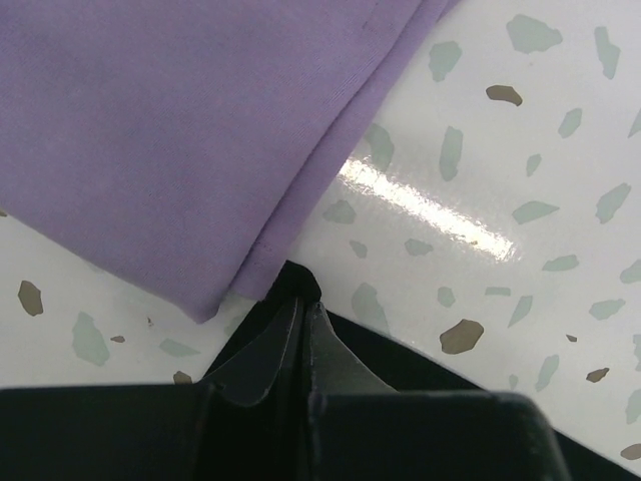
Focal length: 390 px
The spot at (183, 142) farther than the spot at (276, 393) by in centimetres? 5.4cm
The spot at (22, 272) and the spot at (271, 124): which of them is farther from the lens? The spot at (22, 272)
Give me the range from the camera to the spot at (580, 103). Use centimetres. 14.3cm
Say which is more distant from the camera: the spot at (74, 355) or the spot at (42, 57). The spot at (74, 355)
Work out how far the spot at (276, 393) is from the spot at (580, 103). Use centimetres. 14.9cm
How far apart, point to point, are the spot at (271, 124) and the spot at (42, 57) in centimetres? 6.8cm
